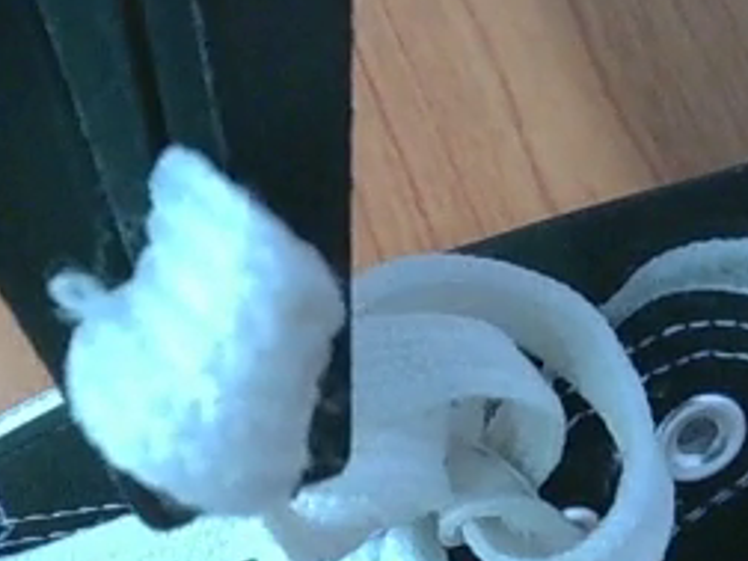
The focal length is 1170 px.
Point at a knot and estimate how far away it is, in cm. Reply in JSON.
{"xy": [200, 360], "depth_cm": 5.9}
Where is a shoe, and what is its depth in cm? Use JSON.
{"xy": [728, 443], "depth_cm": 11.3}
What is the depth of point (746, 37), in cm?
18.5
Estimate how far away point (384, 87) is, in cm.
18.9
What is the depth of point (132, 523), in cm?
12.6
